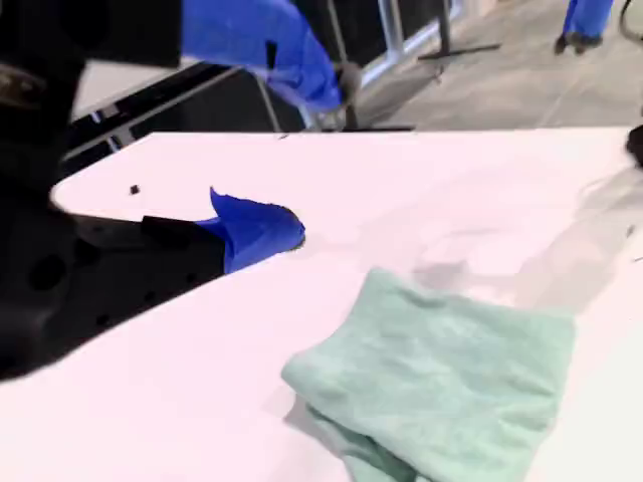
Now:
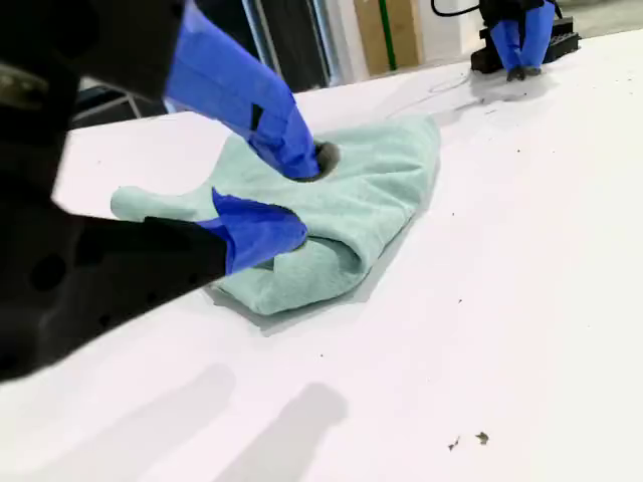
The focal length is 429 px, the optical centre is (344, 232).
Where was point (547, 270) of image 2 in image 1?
out of view
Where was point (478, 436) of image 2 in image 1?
out of view
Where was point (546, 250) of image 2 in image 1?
out of view
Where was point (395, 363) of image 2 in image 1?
out of view
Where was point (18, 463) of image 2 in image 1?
out of view
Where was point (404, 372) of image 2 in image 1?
out of view
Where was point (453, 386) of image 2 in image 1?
out of view
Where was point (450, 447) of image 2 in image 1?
out of view
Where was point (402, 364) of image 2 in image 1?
out of view
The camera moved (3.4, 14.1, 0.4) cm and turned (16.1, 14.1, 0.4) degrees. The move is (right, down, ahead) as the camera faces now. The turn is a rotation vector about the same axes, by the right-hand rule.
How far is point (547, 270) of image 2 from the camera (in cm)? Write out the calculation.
Same point in image 1: out of view, so can't triangulate
Depth ≈ 22.3 cm
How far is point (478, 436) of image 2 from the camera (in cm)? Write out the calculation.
Same point in image 1: out of view, so can't triangulate
Depth ≈ 15.3 cm
